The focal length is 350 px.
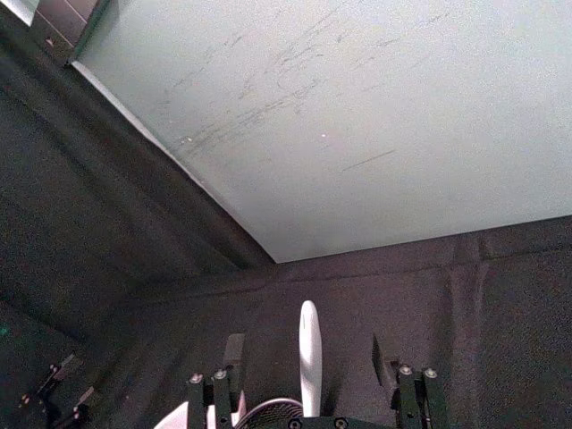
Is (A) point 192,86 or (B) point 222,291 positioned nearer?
(B) point 222,291

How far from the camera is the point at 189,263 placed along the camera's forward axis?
1018 millimetres

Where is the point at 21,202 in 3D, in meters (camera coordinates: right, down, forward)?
(-0.600, -0.029, 0.791)

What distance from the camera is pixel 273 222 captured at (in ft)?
3.243

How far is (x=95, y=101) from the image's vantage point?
837mm

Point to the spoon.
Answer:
(308, 353)

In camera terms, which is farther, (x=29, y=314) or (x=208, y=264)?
(x=208, y=264)

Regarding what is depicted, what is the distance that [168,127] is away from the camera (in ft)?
2.861

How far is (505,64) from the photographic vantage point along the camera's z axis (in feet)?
1.684

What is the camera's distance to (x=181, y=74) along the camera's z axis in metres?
0.738

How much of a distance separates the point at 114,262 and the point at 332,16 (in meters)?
0.772

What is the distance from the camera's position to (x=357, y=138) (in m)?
0.695

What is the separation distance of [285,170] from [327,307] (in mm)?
469

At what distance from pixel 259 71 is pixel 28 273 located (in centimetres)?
69.1

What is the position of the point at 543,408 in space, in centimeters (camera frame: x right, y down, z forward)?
(16.9, 12.7, 22.9)

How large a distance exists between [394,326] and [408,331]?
0.016 m

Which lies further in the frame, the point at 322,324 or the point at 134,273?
the point at 134,273

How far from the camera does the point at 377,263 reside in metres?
0.407
